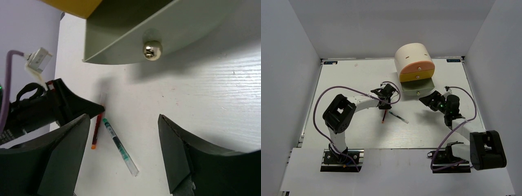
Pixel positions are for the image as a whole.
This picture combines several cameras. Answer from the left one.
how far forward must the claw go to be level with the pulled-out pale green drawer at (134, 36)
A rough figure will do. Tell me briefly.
78 millimetres ahead.
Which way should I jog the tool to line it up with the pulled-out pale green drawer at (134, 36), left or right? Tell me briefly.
Right, I think.
